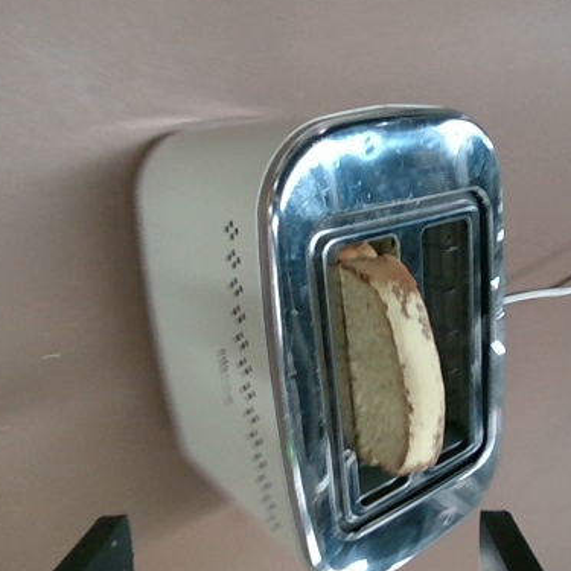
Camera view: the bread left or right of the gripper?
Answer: Right.
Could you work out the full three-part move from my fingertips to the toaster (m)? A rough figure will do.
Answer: 0.05 m left; 0.02 m up; 0.15 m forward.
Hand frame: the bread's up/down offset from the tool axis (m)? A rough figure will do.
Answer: 0.02 m up.
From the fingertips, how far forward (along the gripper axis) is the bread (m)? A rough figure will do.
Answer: ~0.09 m.
